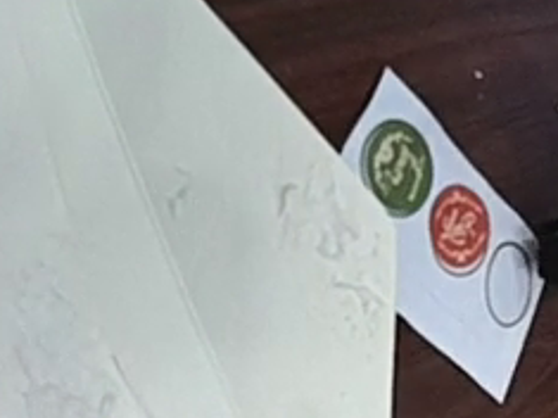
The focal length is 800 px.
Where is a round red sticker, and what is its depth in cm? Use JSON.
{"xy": [461, 219], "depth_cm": 28.5}
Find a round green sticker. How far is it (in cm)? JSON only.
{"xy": [397, 160], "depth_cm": 26.6}
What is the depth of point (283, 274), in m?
0.221
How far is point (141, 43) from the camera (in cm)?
20.2
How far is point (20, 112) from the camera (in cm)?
18.1
